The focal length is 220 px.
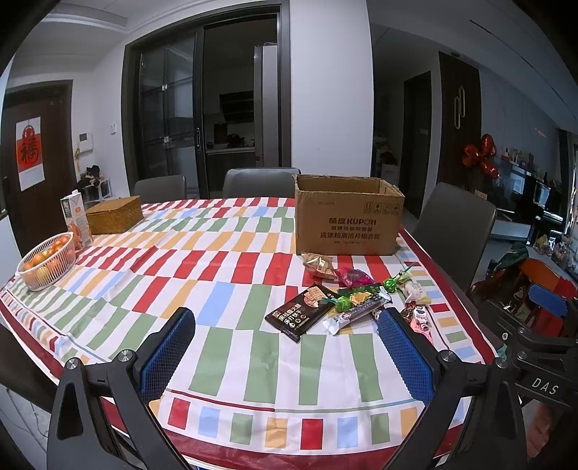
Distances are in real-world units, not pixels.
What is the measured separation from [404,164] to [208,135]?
3452mm

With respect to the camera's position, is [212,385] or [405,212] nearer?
[212,385]

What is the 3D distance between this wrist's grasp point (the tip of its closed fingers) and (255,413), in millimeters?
164

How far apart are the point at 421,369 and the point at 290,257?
0.429m

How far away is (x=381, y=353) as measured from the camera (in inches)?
10.28

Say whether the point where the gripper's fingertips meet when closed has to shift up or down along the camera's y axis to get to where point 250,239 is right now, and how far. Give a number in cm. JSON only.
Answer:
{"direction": "up", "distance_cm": 5.1}

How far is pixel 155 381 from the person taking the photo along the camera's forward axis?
61 millimetres

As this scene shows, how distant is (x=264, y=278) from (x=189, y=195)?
68.93 inches

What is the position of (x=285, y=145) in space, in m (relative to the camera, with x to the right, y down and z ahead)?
(-0.005, -0.723, 1.481)

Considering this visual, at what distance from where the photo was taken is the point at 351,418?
0.181 meters

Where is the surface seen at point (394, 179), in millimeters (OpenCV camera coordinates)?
(1837, -1120, 3334)

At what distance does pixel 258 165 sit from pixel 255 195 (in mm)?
951

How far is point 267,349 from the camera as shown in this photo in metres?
0.278

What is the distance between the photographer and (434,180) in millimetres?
2182

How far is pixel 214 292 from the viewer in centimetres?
38.3

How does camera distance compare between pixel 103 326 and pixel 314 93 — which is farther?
pixel 314 93

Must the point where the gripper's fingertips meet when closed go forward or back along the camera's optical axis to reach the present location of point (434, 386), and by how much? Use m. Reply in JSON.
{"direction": "back", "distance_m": 0.079}

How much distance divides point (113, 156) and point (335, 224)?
225.4 cm

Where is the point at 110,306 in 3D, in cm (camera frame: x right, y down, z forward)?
(-34.4, 11.8, 32.4)

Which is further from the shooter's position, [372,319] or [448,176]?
[448,176]

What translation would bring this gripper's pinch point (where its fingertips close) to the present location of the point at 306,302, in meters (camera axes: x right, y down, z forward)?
(0.032, 0.054, 0.211)

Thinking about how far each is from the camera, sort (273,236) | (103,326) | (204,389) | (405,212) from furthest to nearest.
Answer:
(405,212) → (273,236) → (103,326) → (204,389)

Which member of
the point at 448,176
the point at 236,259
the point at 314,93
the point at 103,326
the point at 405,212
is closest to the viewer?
the point at 103,326

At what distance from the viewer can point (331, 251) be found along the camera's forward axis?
0.488 m

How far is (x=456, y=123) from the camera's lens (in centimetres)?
167.3

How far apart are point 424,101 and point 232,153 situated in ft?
10.127

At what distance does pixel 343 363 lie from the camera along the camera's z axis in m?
0.254
